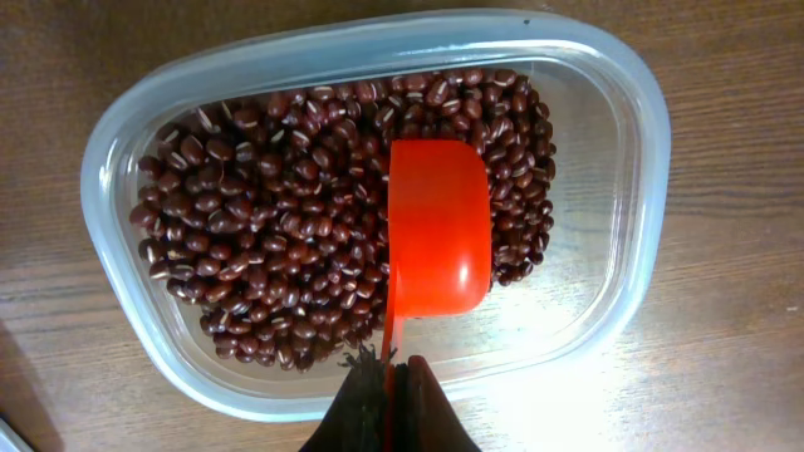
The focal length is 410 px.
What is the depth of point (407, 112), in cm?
13.1
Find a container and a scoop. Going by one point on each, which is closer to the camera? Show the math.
Container: pixel (545, 320), depth ≈ 22.6 cm
Scoop: pixel (440, 215), depth ≈ 10.8 cm
Compare the depths: 10.8 < 22.6
Answer: scoop
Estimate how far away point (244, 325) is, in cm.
13.4
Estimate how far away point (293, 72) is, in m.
0.099
